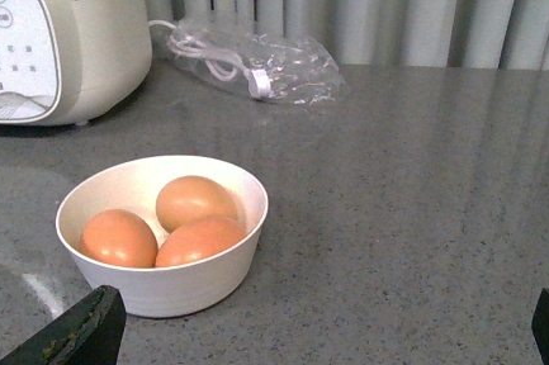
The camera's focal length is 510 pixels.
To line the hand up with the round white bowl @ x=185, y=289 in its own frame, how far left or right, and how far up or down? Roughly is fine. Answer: 0.06m left, 0.10m down
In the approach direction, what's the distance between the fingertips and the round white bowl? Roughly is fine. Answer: 0.12m
